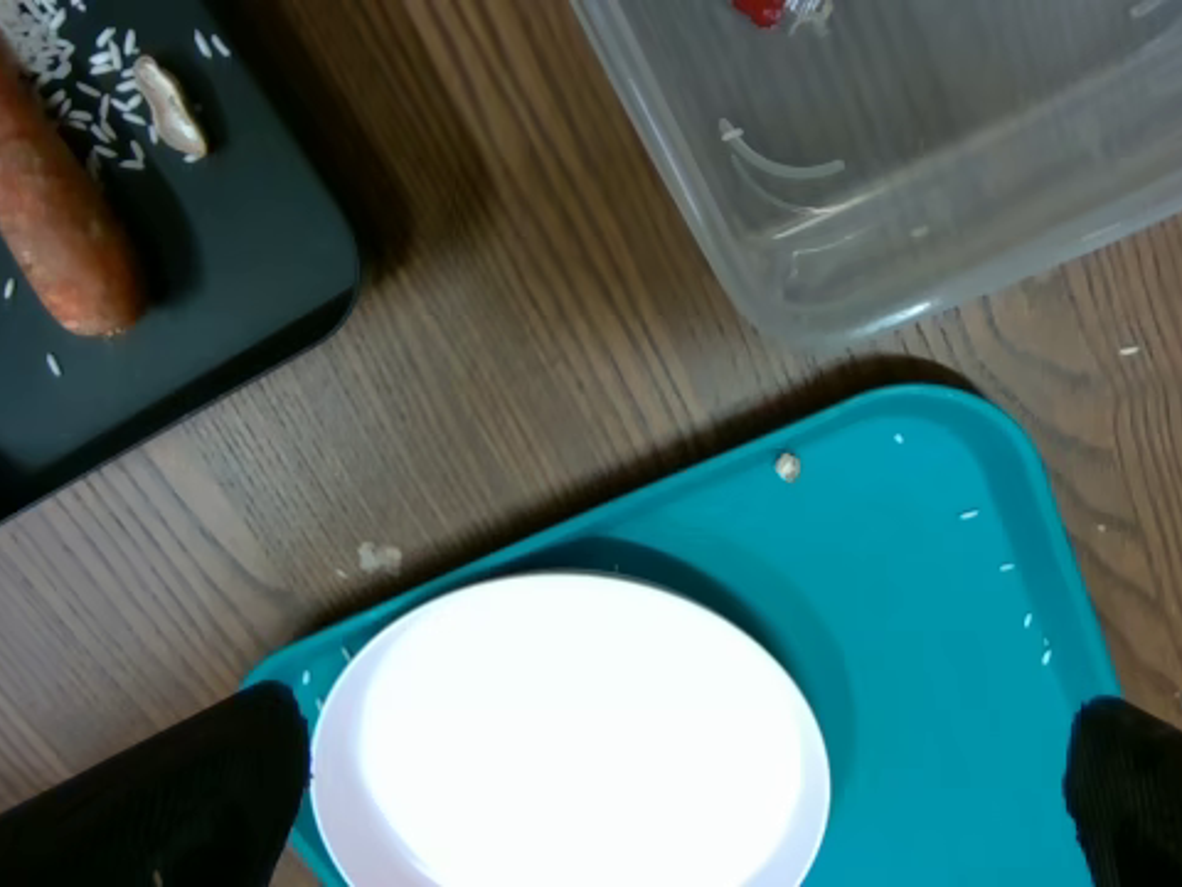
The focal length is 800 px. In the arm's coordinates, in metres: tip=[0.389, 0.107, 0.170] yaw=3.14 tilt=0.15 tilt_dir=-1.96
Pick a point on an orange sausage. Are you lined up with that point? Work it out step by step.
Orange sausage: at (38, 193)
Where the gripper would land: (660, 380)
Gap right in the image ≈ -0.167 m
Gap up in the image ≈ 0.058 m
Image right, in the arm's axes = (cos(yaw), sin(yaw)) = (cos(3.14), sin(3.14)) = (-1.000, 0.002)
Image up, in the arm's axes = (-sin(yaw), cos(yaw)) = (-0.002, -1.000)
Move = gap right × image right + gap up × image up = -0.167 × (-1.000, 0.002) + 0.058 × (-0.002, -1.000) = (0.167, -0.058) m
Target = tip + move = (0.389, 0.107) + (0.167, -0.058) = (0.556, 0.049) m
Distance to move = √(0.167² + (-0.058)²) = 0.177 m
Lined up (within 0.02 m)? 0.177 ≥ 0.02, so no
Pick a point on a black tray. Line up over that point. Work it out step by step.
Black tray: at (235, 222)
Where the gripper would land: (660, 380)
Gap right in the image ≈ -0.127 m
Gap up in the image ≈ 0.049 m
Image right, in the arm's axes = (cos(yaw), sin(yaw)) = (cos(3.14), sin(3.14)) = (-1.000, 0.002)
Image up, in the arm's axes = (-sin(yaw), cos(yaw)) = (-0.002, -1.000)
Move = gap right × image right + gap up × image up = -0.127 × (-1.000, 0.002) + 0.049 × (-0.002, -1.000) = (0.127, -0.049) m
Target = tip + move = (0.389, 0.107) + (0.127, -0.049) = (0.516, 0.058) m
Distance to move = √(0.127² + (-0.049)²) = 0.136 m
Lined up before the move (within 0.02 m)? 0.136 ≥ 0.02, so no
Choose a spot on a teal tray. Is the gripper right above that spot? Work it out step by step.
Teal tray: at (887, 565)
Where the gripper would land: (660, 380)
Gap right in the image ≈ 0.080 m
Gap up in the image ≈ -0.067 m
Image right, in the arm's axes = (cos(yaw), sin(yaw)) = (cos(3.14), sin(3.14)) = (-1.000, 0.002)
Image up, in the arm's axes = (-sin(yaw), cos(yaw)) = (-0.002, -1.000)
Move = gap right × image right + gap up × image up = 0.080 × (-1.000, 0.002) + (-0.067) × (-0.002, -1.000) = (-0.080, 0.067) m
Target = tip + move = (0.389, 0.107) + (-0.080, 0.067) = (0.309, 0.174) m
Distance to move = √((-0.080)² + 0.067²) = 0.104 m
Lined up (within 0.02 m)? 0.104 ≥ 0.02, so no
